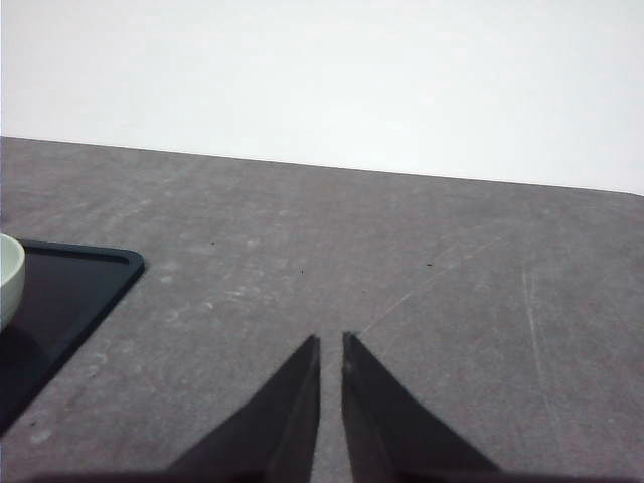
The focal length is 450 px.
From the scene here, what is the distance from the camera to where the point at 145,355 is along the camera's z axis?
0.320m

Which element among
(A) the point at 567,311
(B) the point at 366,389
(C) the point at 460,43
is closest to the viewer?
(B) the point at 366,389

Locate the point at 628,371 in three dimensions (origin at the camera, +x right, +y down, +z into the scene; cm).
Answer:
(22.0, 9.7, 33.8)

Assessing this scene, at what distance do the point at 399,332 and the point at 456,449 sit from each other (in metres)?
0.294

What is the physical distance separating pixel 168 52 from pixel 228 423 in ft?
2.299

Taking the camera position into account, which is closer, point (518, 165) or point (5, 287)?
point (5, 287)

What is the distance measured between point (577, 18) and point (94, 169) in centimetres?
68.4

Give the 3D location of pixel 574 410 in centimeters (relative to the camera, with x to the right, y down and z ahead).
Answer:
(16.0, 11.2, 30.1)

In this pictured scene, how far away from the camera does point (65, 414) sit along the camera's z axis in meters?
0.271

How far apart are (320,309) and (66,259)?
23.9 cm

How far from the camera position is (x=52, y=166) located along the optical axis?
0.637m

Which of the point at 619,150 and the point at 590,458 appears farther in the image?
the point at 619,150

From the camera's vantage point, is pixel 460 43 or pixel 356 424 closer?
pixel 356 424

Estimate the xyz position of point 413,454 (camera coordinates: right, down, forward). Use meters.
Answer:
(0.013, 0.033, 0.071)

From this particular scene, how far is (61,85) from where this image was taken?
0.706m

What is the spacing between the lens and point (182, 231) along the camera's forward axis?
490 millimetres

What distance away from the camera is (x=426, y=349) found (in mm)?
346

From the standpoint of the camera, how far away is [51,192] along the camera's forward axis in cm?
55.7

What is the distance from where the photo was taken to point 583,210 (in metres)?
0.629

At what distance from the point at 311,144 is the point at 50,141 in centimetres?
42.3

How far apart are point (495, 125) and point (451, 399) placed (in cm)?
49.2

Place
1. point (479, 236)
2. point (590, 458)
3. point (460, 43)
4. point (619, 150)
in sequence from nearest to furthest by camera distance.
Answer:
point (590, 458), point (479, 236), point (460, 43), point (619, 150)

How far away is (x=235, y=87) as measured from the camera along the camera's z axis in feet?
2.242
